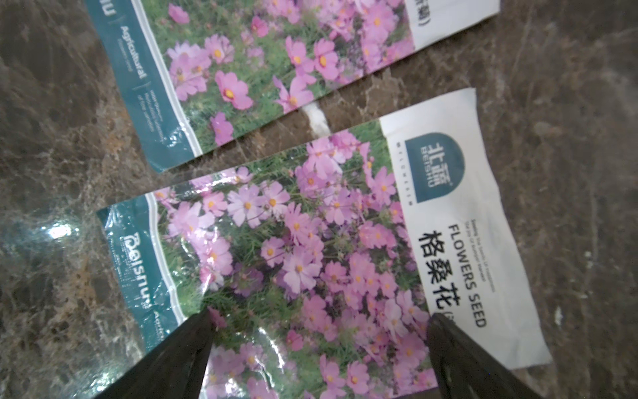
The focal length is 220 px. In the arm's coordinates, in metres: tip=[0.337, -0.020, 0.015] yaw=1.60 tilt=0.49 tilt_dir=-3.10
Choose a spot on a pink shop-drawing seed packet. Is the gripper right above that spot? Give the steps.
Pink shop-drawing seed packet: pixel (351, 234)
Going straight down, the gripper lands at: (316, 322)
Gap right in the picture ≈ 0.015 m
Gap up in the picture ≈ 0.037 m
Picture right, in the arm's axes = (cos(yaw), sin(yaw)) = (cos(1.60), sin(1.60)) = (-0.029, 1.000)
Picture up, in the arm's axes = (-sin(yaw), cos(yaw)) = (-1.000, -0.029)
Move = gap right × picture right + gap up × picture up = 0.015 × (-0.029, 1.000) + 0.037 × (-1.000, -0.029) = (-0.037, 0.014) m
New position = tip + move = (0.337, -0.020) + (-0.037, 0.014) = (0.300, -0.006) m
Length of the move = √((-0.037)² + 0.014²) = 0.040 m
Lined up (within 0.02 m)? 0.040 ≥ 0.02, so no
